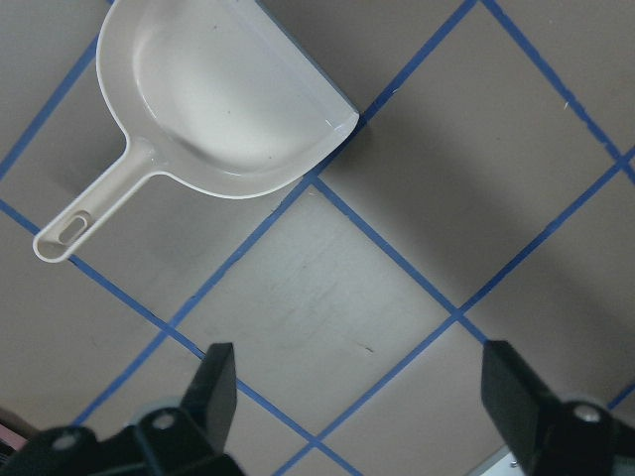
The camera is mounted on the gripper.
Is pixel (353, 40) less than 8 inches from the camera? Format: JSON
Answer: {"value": false}
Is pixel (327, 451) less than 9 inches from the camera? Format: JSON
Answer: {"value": false}
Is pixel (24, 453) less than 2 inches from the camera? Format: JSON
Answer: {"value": false}
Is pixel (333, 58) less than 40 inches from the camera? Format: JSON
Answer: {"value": true}
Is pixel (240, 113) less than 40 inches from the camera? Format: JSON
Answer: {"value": true}
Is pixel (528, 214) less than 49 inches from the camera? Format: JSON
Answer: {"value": true}
